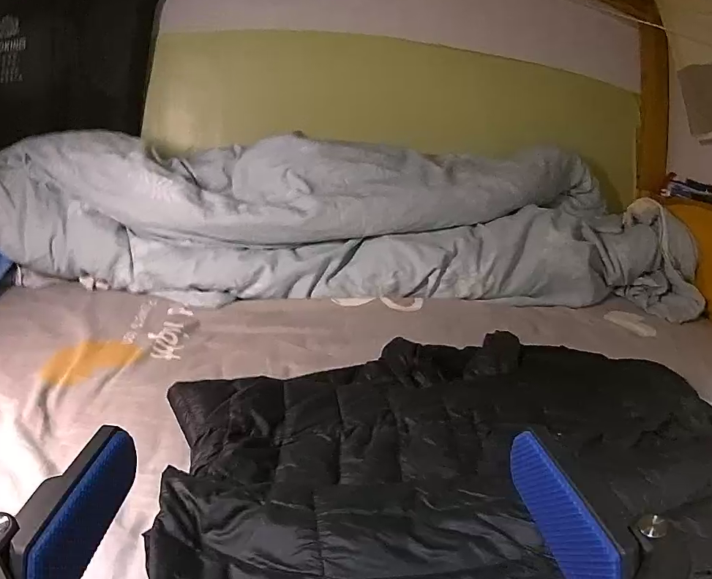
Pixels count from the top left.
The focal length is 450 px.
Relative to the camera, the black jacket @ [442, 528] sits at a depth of 23cm.
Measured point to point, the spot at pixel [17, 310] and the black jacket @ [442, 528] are 70cm apart.
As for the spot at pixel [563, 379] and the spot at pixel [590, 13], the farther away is the spot at pixel [590, 13].
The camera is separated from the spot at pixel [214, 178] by 75cm.
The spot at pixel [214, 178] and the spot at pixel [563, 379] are 63cm apart.
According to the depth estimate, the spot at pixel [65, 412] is 36cm from the camera.
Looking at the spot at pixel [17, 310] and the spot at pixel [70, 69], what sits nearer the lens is the spot at pixel [17, 310].
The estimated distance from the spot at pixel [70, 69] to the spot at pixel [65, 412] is 88cm.
